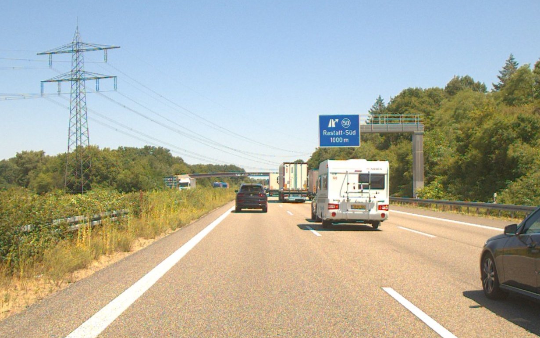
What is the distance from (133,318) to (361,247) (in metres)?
10.8

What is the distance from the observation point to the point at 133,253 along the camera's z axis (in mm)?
16597

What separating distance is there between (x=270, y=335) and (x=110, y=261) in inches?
316

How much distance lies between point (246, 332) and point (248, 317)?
0.92 metres

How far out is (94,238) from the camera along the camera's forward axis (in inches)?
684

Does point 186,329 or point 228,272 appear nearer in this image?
point 186,329

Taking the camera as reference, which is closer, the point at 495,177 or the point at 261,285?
the point at 261,285

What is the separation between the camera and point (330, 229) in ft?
84.6

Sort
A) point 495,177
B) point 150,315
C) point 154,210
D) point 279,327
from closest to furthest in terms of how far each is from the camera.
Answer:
1. point 279,327
2. point 150,315
3. point 154,210
4. point 495,177

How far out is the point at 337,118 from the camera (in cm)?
6825

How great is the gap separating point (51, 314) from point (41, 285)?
258cm

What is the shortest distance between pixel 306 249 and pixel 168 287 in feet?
23.8

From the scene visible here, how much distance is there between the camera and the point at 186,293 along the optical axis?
33.2ft

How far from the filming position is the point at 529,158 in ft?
150

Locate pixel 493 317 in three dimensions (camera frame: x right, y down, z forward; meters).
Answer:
(2.67, 1.69, 8.41)

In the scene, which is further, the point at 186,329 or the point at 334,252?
the point at 334,252

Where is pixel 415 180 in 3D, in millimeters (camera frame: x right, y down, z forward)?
(14191, 1039, 69108)

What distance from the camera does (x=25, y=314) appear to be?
831cm

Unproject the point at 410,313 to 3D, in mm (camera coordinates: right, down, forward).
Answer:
(1696, 1660, 8485)

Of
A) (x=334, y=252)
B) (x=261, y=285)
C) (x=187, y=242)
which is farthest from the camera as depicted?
(x=187, y=242)

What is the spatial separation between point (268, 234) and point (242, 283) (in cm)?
1162

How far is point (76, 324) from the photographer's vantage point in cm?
774

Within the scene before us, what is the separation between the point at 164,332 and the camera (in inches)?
290
